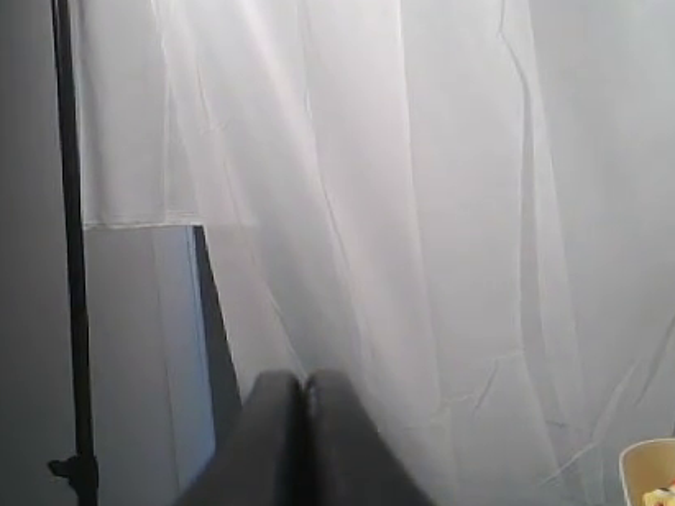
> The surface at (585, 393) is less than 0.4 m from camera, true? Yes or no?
No.
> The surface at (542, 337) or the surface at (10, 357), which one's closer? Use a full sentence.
When the surface at (10, 357) and the surface at (542, 337) are compared by distance to the camera, the closer is the surface at (542, 337).
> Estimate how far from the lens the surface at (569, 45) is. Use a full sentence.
Seen from the camera, the surface at (569, 45) lies at a depth of 0.809 m.
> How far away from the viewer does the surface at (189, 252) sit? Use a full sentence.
Relative to the camera, the surface at (189, 252) sits at a depth of 1.059 m.
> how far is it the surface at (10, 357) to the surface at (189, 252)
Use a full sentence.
The segment joining the surface at (10, 357) and the surface at (189, 252) has a length of 0.301 m.
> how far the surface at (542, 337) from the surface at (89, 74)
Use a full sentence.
From the surface at (542, 337) to the surface at (89, 74) it is 0.596 m.
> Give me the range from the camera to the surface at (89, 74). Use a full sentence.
The camera depth at the surface at (89, 74) is 0.942 m.
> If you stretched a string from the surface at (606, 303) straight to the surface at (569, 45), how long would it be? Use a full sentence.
The surface at (606, 303) and the surface at (569, 45) are 0.264 m apart.
